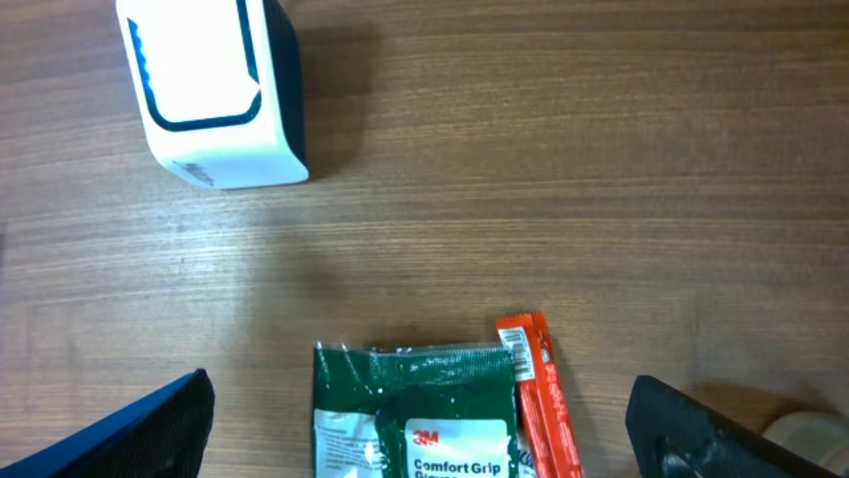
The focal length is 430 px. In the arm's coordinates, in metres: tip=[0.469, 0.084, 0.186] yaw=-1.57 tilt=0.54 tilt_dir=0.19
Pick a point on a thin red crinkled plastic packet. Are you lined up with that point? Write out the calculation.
Thin red crinkled plastic packet: at (523, 329)
Spot straight below the gripper: (453, 319)
Offset right in the picture ≈ 0.044 m
Offset up in the picture ≈ -0.005 m
Picture right, in the arm's axes = (cos(yaw), sin(yaw)) = (cos(-1.57), sin(-1.57)) = (0.001, -1.000)
Picture up, in the arm's axes = (-sin(yaw), cos(yaw)) = (1.000, 0.001)
Move = offset right · picture right + offset up · picture up = 0.044 · (0.001, -1.000) + (-0.005) · (1.000, 0.001) = (-0.005, -0.044) m
New position = tip + move = (0.469, 0.084) + (-0.005, -0.044) = (0.464, 0.040) m
Length of the move = √((-0.005)² + (-0.044)²) = 0.044 m
Lined up (within 0.02 m)? 0.044 ≥ 0.02, so no
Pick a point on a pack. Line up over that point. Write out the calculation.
Pack: at (414, 405)
Spot straight below the gripper: (453, 319)
Offset right in the picture ≈ -0.022 m
Offset up in the picture ≈ -0.050 m
Picture right, in the arm's axes = (cos(yaw), sin(yaw)) = (cos(-1.57), sin(-1.57)) = (0.001, -1.000)
Picture up, in the arm's axes = (-sin(yaw), cos(yaw)) = (1.000, 0.001)
Move = offset right · picture right + offset up · picture up = -0.022 · (0.001, -1.000) + (-0.050) · (1.000, 0.001) = (-0.050, 0.022) m
New position = tip + move = (0.469, 0.084) + (-0.050, 0.022) = (0.419, 0.106) m
Length of the move = √((-0.050)² + 0.022²) = 0.055 m
Lined up before moving (within 0.02 m)? 0.055 ≥ 0.02, so no
